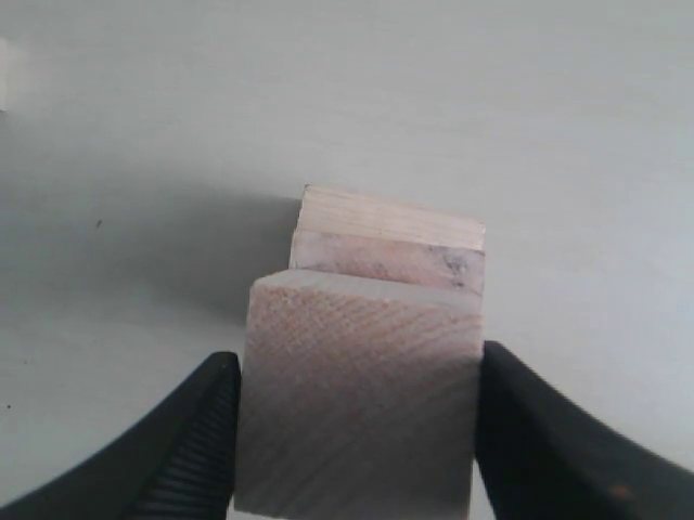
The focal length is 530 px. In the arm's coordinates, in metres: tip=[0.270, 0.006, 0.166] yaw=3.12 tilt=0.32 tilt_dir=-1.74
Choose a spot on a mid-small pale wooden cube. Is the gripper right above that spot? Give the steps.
Mid-small pale wooden cube: at (362, 365)
Going straight down, the gripper lands at: (352, 388)
Offset right in the picture ≈ 0.001 m
Offset up in the picture ≈ 0.010 m
Picture right, in the arm's axes = (cos(yaw), sin(yaw)) = (cos(3.12), sin(3.12)) = (-1.000, 0.022)
Picture up, in the arm's axes = (-sin(yaw), cos(yaw)) = (-0.022, -1.000)
Move = offset right × picture right + offset up × picture up = 0.001 × (-1.000, 0.022) + 0.010 × (-0.022, -1.000) = (-0.001, -0.010) m
New position = tip + move = (0.270, 0.006) + (-0.001, -0.010) = (0.269, -0.004) m
Length of the move = √((-0.001)² + (-0.010)²) = 0.010 m
Lined up (within 0.02 m)? 0.010 < 0.02, so yes
